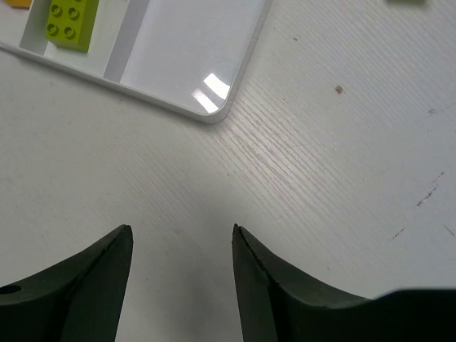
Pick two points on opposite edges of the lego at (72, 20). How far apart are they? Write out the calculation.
Actual span: about 3.7 cm
Edges: (49, 16), (93, 24)
Span in pixels = sqrt((93 - 49)^2 + (24 - 16)^2) = 45 px
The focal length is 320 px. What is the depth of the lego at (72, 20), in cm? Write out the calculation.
Depth = focal length * actual span / span in pixels = 320 * 3.7 / 45 = 26.3 cm
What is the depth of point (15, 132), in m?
0.305
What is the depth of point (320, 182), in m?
0.266
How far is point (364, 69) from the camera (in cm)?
25.7
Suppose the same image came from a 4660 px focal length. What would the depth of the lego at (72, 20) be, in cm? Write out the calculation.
Depth = focal length * actual span / span in pixels = 4660 * 3.7 / 45 = 383.2 cm
